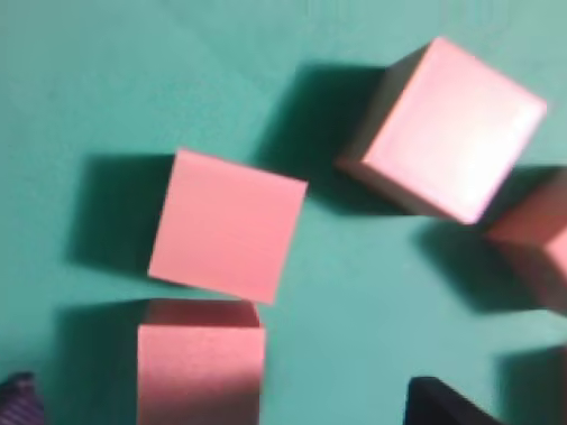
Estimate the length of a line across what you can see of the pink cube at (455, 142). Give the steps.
Real size ~ 3.8 cm
Endpoints: (376, 93), (507, 174)
Size in pixels = sqrt((507 - 376)**2 + (174 - 93)**2) = 154 px
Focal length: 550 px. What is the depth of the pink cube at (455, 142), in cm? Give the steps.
Depth = focal length * real size / size in pixels = 550 * 3.8 / 154 = 13.6 cm
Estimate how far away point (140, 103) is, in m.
0.151
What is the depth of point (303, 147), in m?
0.155
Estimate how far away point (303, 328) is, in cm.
16.4
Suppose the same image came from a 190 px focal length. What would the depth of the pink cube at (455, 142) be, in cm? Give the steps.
Depth = focal length * real size / size in pixels = 190 * 3.8 / 154 = 4.7 cm
